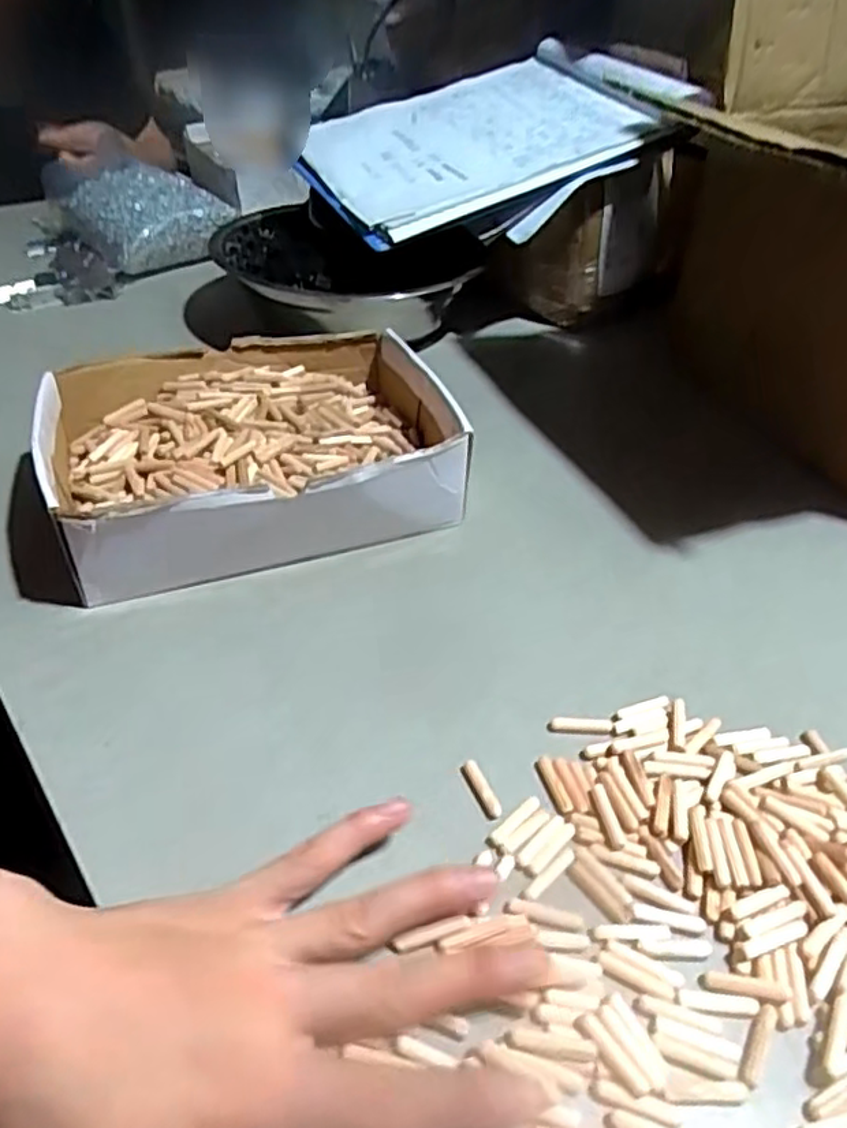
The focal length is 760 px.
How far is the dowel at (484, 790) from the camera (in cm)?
34.3
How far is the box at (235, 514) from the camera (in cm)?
49.6
